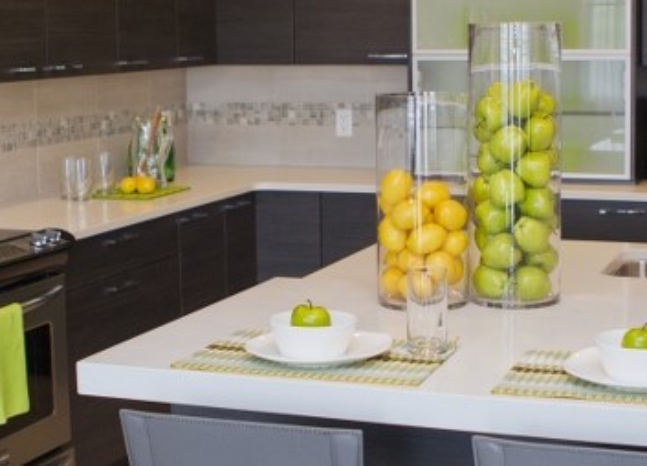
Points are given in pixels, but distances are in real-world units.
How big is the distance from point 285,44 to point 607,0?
138cm

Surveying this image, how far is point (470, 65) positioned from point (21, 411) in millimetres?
1818

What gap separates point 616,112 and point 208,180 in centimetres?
165

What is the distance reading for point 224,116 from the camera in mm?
6458

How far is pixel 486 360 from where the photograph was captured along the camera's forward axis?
2671mm

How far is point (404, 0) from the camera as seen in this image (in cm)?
576

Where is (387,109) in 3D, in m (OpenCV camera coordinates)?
(0.14, -0.26, 3.08)

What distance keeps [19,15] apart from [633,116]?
2260 mm

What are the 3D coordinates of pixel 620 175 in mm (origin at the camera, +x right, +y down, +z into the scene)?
(1131, -219, 5429)

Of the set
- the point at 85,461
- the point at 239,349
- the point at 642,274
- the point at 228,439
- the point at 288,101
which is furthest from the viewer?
the point at 288,101

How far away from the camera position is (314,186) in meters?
5.68

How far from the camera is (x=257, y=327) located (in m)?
3.02

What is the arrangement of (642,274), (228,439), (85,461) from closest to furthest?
(228,439) < (642,274) < (85,461)

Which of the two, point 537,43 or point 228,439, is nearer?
point 228,439

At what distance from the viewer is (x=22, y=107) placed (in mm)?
5255

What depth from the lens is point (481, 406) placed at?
2419 mm

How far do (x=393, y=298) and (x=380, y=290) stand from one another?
57 millimetres

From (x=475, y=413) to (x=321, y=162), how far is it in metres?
3.96

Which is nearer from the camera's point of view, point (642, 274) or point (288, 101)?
point (642, 274)

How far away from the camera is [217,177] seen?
19.6ft

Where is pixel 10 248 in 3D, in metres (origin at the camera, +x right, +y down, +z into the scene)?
(-0.90, 0.04, 4.22)

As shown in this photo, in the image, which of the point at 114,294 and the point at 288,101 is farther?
the point at 288,101

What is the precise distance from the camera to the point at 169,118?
592cm
